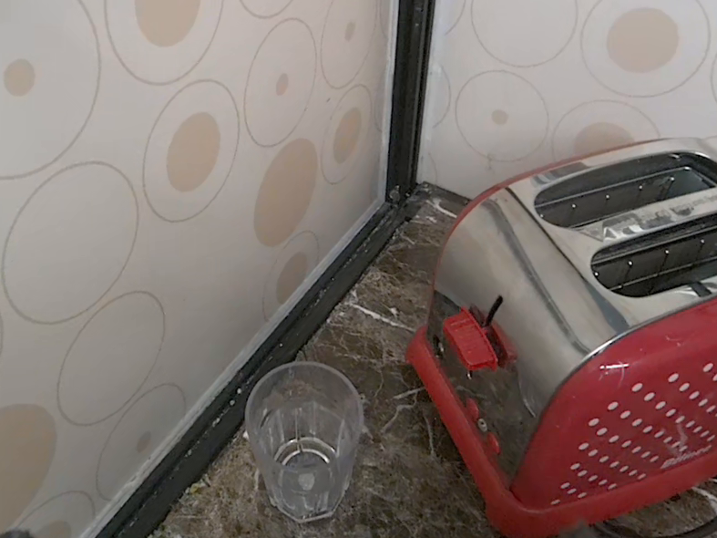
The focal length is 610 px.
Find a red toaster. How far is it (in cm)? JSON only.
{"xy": [598, 355], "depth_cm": 35.0}
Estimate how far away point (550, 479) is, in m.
0.403
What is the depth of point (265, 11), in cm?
47.4
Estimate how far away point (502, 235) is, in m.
0.420
